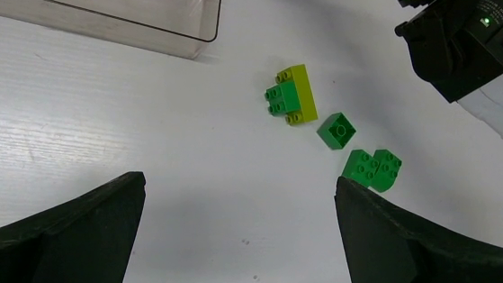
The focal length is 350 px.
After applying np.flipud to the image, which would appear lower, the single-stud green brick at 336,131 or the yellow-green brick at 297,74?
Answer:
The yellow-green brick.
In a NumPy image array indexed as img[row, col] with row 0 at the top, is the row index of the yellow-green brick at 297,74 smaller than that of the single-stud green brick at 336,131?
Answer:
Yes.
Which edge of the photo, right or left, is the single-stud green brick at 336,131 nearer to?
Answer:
Right.
